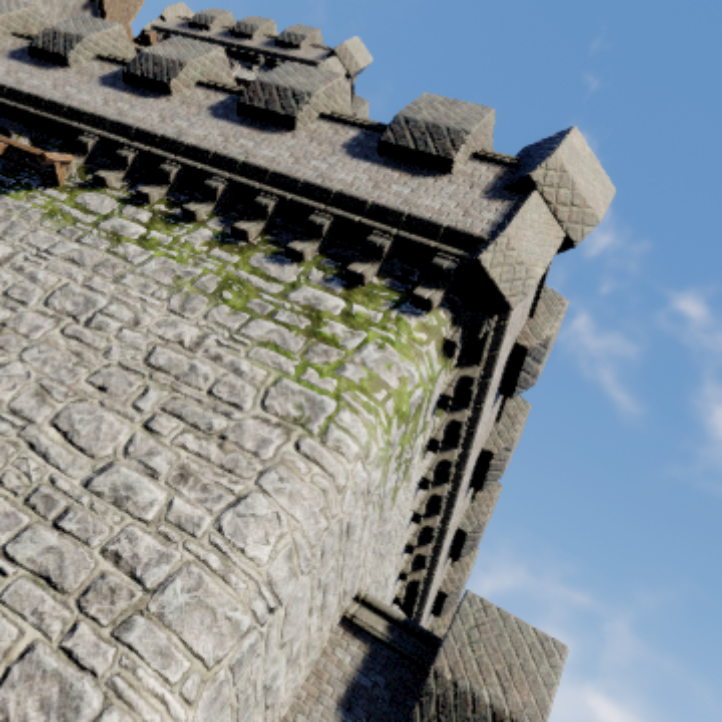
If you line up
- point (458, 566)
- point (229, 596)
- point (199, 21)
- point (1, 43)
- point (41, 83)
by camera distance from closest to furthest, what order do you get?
point (229, 596) < point (41, 83) < point (1, 43) < point (458, 566) < point (199, 21)

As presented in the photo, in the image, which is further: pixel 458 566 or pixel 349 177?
pixel 458 566

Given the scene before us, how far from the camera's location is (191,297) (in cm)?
848

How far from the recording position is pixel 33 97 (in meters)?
11.8

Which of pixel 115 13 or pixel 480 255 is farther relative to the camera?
pixel 115 13

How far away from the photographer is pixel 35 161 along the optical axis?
429 inches

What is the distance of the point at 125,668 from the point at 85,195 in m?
7.76

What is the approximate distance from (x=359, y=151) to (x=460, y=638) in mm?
7541

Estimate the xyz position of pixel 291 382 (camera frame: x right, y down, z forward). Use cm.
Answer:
(-85, 21, 754)

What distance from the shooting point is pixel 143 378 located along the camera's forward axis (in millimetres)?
7364

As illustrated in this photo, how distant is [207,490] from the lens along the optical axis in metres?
6.39

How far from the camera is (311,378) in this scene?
7611 mm

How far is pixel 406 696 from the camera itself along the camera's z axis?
8833 mm

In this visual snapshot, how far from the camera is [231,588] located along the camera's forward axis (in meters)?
5.85

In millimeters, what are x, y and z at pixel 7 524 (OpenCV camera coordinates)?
(-3382, 1537, 5894)

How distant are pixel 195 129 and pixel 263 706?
909 cm

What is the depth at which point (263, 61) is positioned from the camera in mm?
26759

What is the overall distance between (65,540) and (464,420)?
6.40 meters

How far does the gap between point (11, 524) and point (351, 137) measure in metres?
8.35

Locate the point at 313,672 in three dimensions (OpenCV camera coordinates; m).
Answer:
(-0.69, 4.05, 8.85)

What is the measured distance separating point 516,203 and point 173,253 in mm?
5203

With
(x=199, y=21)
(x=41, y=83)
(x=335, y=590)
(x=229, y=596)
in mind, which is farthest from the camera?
(x=199, y=21)

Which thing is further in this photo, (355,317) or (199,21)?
(199,21)
